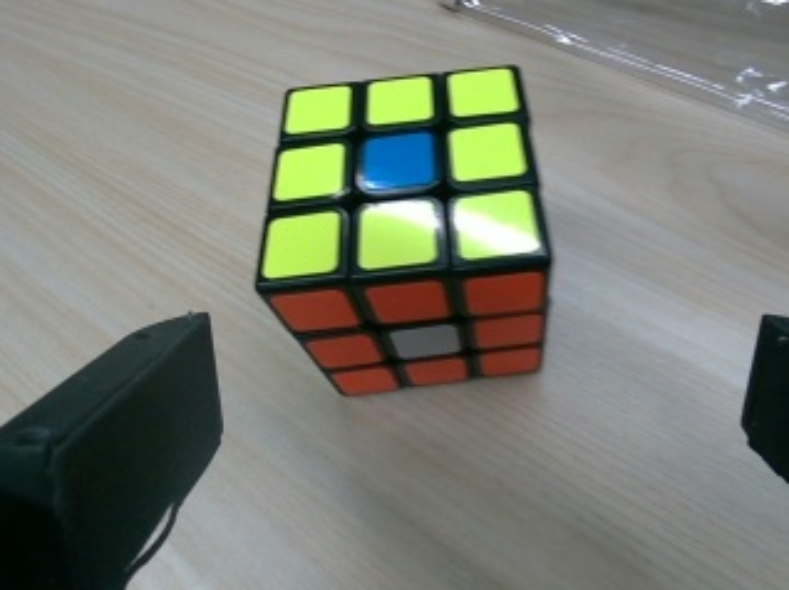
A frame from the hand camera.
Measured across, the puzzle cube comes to 0.054 m.
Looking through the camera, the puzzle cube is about 0.101 m away.
